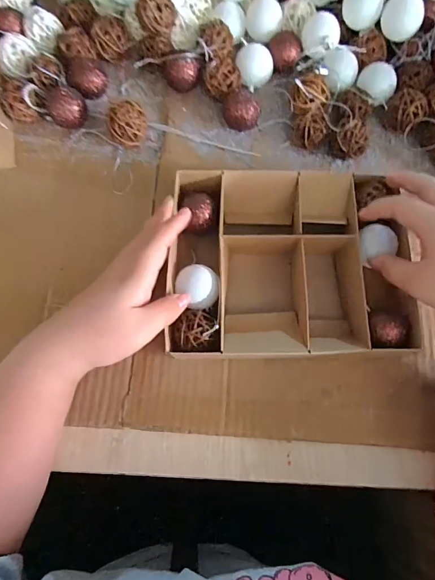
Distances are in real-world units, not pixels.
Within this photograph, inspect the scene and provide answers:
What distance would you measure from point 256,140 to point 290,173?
0.08 metres

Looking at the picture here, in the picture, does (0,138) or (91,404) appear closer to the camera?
(91,404)

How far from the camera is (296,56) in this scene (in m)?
0.41

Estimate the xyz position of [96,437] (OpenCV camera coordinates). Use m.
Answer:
(-0.100, 0.123, 0.313)

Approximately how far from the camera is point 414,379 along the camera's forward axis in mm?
329

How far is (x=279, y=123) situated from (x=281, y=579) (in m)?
0.42

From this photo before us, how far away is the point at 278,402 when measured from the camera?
1.062 ft

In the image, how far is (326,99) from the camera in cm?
39.2

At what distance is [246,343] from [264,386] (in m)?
0.04

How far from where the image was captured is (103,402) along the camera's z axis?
12.72 inches

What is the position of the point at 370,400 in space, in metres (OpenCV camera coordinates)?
(0.133, 0.097, 0.323)

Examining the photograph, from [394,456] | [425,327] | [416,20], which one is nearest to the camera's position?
[394,456]

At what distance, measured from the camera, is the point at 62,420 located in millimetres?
294

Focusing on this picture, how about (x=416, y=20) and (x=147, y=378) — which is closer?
(x=147, y=378)

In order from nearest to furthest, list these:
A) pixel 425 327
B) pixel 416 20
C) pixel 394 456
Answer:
1. pixel 394 456
2. pixel 425 327
3. pixel 416 20

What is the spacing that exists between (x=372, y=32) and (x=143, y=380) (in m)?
0.42

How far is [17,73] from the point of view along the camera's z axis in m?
0.40

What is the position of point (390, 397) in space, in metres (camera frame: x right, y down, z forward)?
(0.151, 0.095, 0.324)

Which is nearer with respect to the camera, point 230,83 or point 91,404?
point 91,404

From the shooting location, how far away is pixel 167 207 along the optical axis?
0.33 m

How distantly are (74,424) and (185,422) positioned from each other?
3.62 inches

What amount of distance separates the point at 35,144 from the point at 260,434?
0.36 metres

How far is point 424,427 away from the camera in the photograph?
0.31 meters
